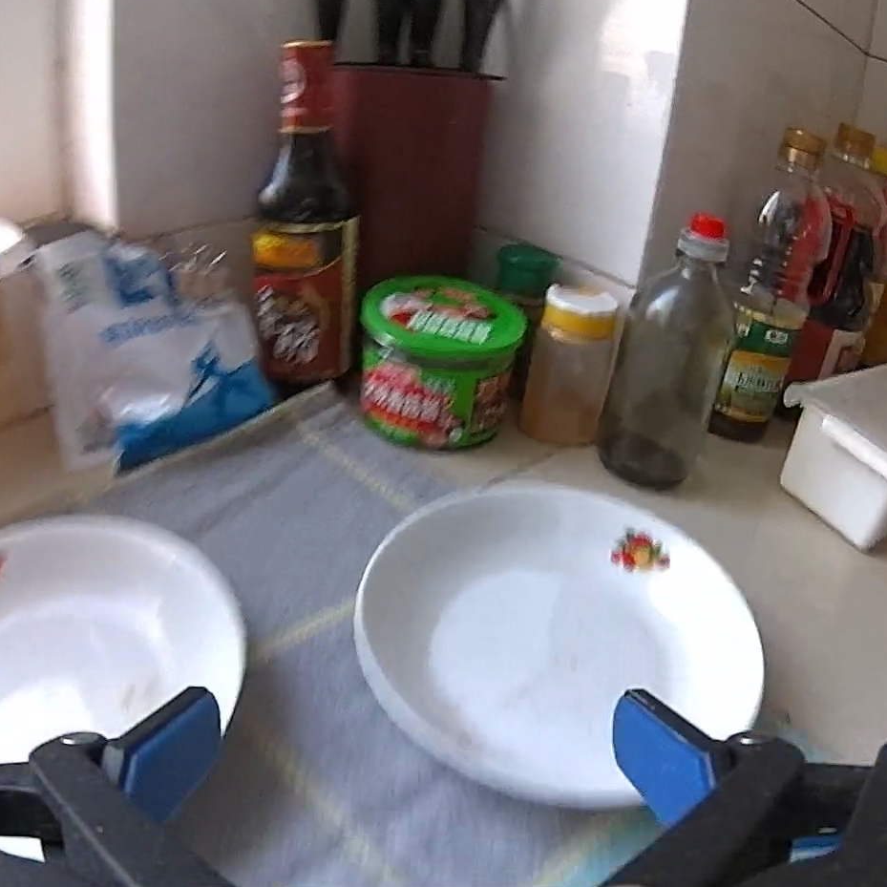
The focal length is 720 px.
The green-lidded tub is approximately 9.4 cm in width.
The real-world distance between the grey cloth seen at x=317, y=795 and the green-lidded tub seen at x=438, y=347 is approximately 25.7 cm.
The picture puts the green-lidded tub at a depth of 40.4 cm.
